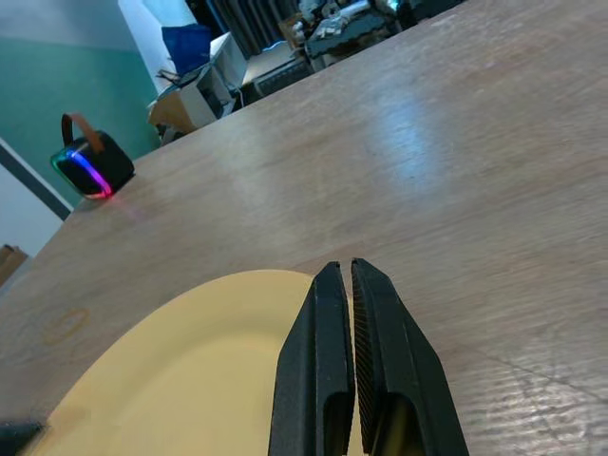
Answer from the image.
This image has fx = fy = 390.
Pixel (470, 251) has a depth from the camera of 20.9 cm.
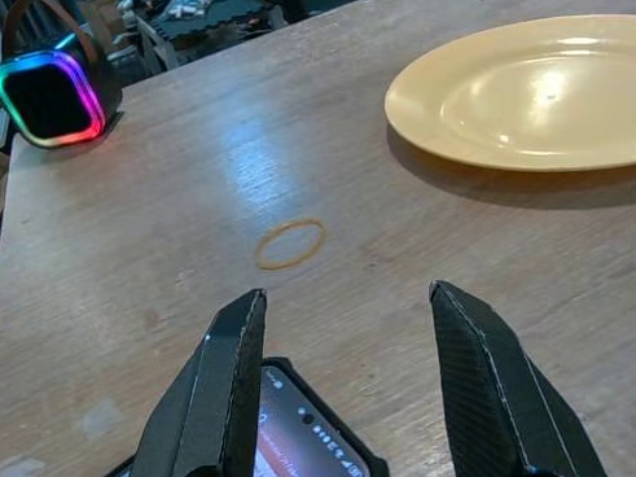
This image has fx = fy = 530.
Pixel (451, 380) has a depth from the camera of 9.4 cm.
